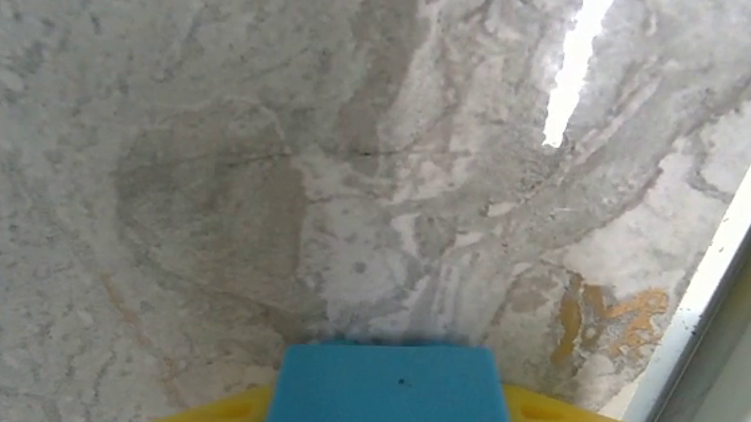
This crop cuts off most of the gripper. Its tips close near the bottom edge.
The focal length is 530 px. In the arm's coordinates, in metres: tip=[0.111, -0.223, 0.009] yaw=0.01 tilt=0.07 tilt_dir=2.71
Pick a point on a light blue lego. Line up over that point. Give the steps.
Light blue lego: at (391, 409)
Going straight down, the gripper lands at: (383, 414)
Error right in the image: about 0.002 m
Error up in the image: about 0.018 m
Image right, in the arm's axes = (cos(yaw), sin(yaw)) = (cos(0.01), sin(0.01)) = (1.000, 0.010)
Image up, in the arm's axes = (-sin(yaw), cos(yaw)) = (-0.010, 1.000)
Move = error right * image right + error up * image up = 0.002 * (1.000, 0.010) + 0.018 * (-0.010, 1.000) = (0.002, 0.018) m
Target = tip + move = (0.111, -0.223) + (0.002, 0.018) = (0.113, -0.205) m
Distance to move = sqrt(0.002^2 + 0.018^2) = 0.018 m
Already lined up (within 0.02 m)? 0.018 < 0.02, so yes
